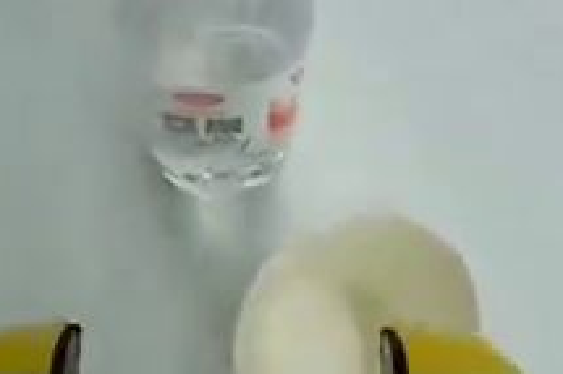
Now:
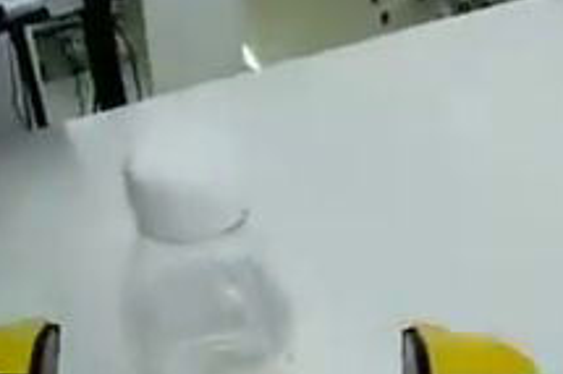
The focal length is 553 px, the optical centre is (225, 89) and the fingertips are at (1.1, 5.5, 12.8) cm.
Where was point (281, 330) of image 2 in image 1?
[299, 35]
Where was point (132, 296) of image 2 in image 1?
out of view
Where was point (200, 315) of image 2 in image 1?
[198, 4]
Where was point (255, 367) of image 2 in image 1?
[256, 80]
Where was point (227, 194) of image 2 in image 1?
out of view
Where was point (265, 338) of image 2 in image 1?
[281, 38]
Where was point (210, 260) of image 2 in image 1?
out of view
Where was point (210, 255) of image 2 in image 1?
out of view
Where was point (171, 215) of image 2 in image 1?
out of view
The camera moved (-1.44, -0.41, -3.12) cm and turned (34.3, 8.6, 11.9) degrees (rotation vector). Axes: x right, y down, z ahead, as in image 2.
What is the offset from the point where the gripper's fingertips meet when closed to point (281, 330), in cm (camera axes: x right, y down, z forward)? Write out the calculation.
In image 1: (299, 35)
Lens distortion: too large to triangulate
Estimated depth ≈ 15.9 cm
Right of the camera ≈ 1.7 cm
Down from the camera ≈ 7.5 cm
From the fingertips = (right, down, depth) − fingertips = (1.7, 7.5, 15.9) − (1.1, 5.5, 12.8) = (0.6, 2.0, 3.1) cm
Between the fingers? no
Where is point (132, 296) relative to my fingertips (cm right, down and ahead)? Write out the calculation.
In image 1: out of view, so can't triangulate
Estimated depth ≈ 15.7 cm
Right of the camera ≈ -2.8 cm
Down from the camera ≈ 6.3 cm
From the fingertips = (right, down, depth) − fingertips = (-2.8, 6.3, 15.7) − (1.1, 5.5, 12.8) = (-3.9, 0.8, 2.9) cm
Between the fingers? no
